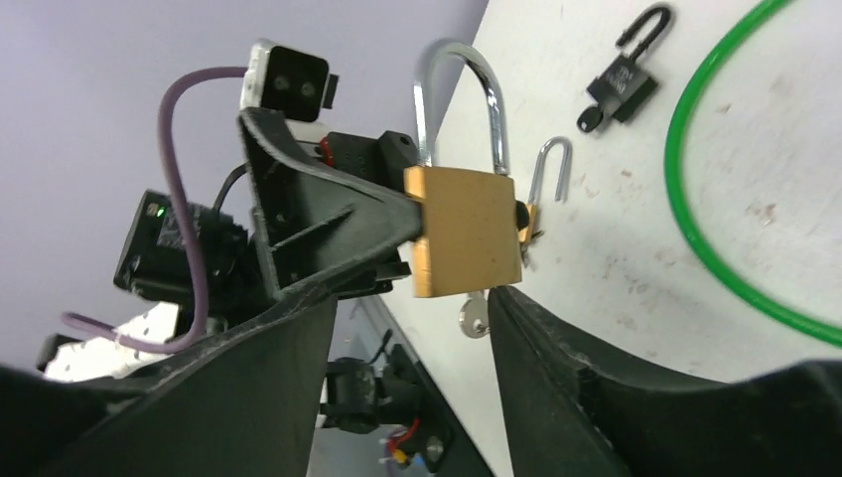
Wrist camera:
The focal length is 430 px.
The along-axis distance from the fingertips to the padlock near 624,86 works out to 28.8 centimeters.
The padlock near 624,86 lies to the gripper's right.
